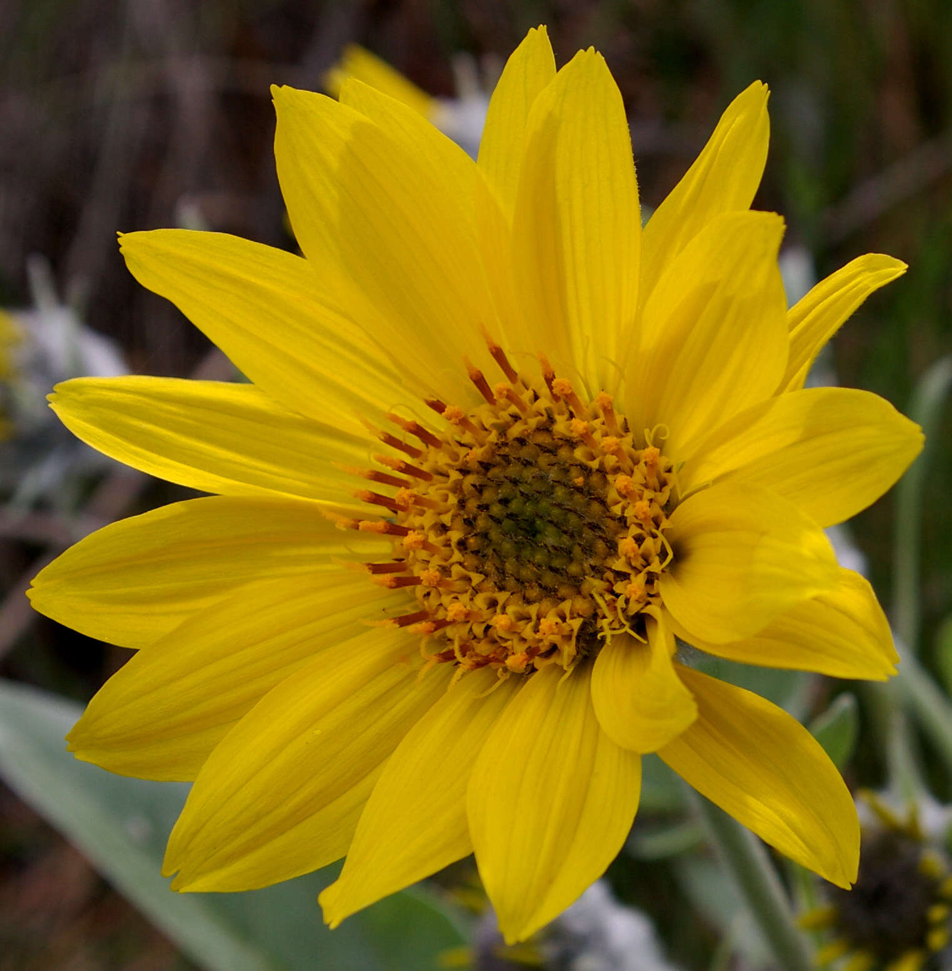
How far away does the yellow petal near <185, 563> sit from the point where this was shot? I need it in mm. Roughly is fine.

129mm

How wide should I open the fingers to get around the yellow flower near <481, 504>? I need it in mm. Roughly is fine.

72mm

Tell me the distance from the viewpoint to the yellow flower near <481, 504>. I need it in mm. Roughly is fine.

135mm

Estimate how far the yellow petal near <185, 563> lies from the yellow flower near <481, 504> in the physical scene. I need it in mm. Roughly is fine.

24mm

